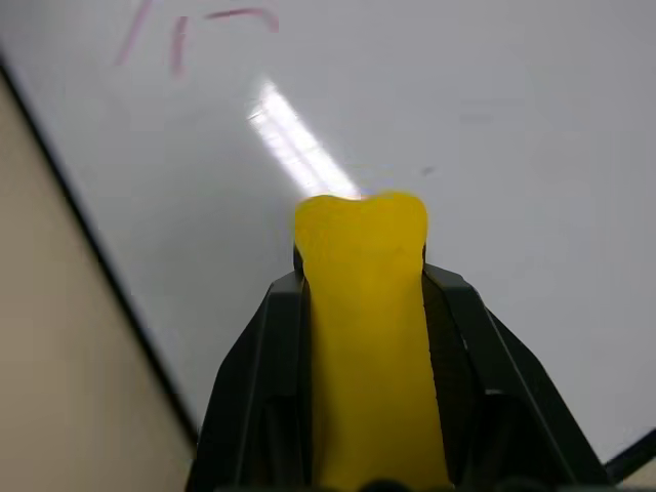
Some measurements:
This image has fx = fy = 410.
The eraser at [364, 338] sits 8.5cm from the camera.
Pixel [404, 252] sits 9.5cm from the camera.
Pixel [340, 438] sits 7.8cm from the camera.
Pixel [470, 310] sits 7.5cm from the camera.
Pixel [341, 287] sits 8.9cm from the camera.
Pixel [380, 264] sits 9.2cm from the camera.
